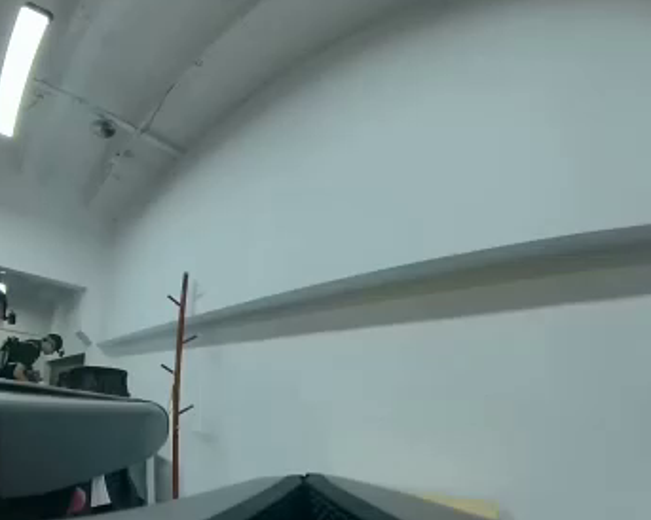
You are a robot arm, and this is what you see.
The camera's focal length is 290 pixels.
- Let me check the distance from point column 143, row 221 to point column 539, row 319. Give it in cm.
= 307.4
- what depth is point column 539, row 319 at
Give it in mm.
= 751
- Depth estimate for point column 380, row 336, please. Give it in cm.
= 100.8
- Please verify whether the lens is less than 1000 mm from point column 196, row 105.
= no
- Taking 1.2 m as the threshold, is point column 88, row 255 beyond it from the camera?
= yes
